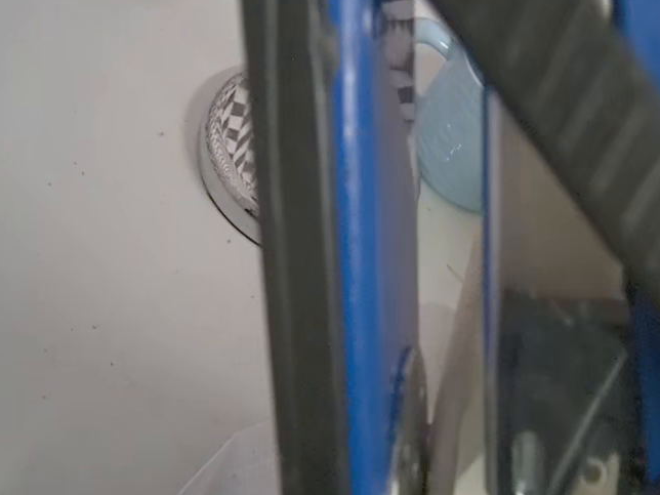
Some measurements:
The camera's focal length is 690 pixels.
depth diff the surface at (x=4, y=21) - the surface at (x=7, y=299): 99 mm.
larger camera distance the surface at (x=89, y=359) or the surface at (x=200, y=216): The surface at (x=200, y=216).
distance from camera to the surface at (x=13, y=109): 435 mm.
